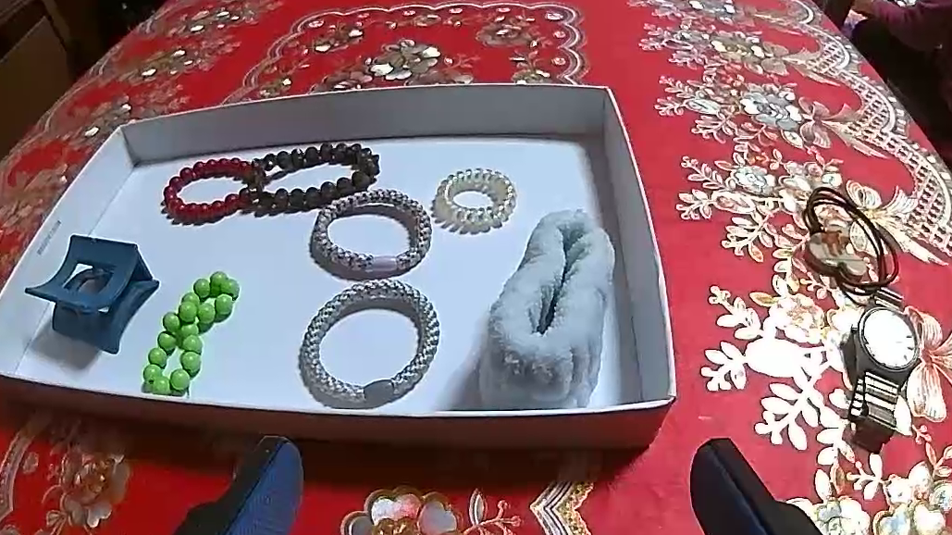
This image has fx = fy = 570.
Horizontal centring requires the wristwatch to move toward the left.
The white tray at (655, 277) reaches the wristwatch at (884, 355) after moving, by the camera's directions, 112 millimetres right, 34 millimetres down and 8 millimetres back.
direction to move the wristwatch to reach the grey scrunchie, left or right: left
